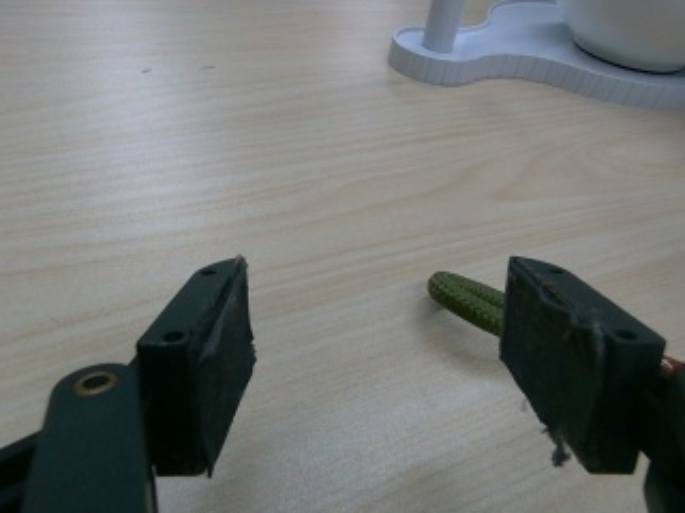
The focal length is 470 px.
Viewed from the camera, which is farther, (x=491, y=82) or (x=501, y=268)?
(x=491, y=82)

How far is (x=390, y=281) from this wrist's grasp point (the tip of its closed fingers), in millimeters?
56

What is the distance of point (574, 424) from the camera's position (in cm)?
7.4

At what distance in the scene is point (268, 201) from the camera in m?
0.194

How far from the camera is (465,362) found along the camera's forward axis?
0.480ft

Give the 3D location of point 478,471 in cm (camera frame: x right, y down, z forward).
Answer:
(3.6, 5.7, 12.2)

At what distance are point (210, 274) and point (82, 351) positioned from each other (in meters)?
0.070

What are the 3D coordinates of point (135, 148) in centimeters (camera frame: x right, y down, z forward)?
(-9.5, -5.0, 21.3)

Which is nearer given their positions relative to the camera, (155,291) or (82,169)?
(155,291)

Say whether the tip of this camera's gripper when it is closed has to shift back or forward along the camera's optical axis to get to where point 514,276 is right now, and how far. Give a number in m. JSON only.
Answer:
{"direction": "back", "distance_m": 0.019}

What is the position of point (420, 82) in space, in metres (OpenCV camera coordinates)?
(0.050, -0.112, 0.298)

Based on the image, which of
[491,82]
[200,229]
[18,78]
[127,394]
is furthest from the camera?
[491,82]

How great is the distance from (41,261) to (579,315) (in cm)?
16.4

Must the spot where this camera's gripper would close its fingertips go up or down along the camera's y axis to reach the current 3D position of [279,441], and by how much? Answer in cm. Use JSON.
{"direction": "down", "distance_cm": 4.1}

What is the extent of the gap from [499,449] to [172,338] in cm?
9.7

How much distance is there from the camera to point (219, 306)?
82mm

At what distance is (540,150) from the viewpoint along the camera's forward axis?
0.815ft

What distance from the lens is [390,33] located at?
36.7 centimetres

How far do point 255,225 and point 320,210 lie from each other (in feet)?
0.091

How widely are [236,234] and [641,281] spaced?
0.521ft

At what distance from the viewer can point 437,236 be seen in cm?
18.9

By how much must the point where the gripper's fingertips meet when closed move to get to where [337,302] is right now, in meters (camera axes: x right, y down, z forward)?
(-0.011, 0.008, 0.045)

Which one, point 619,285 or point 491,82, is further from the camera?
point 491,82

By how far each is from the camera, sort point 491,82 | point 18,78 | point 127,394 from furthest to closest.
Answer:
point 491,82 → point 18,78 → point 127,394

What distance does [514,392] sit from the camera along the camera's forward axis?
0.140 m

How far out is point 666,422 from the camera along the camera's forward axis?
0.203 ft

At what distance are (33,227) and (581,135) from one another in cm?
27.4
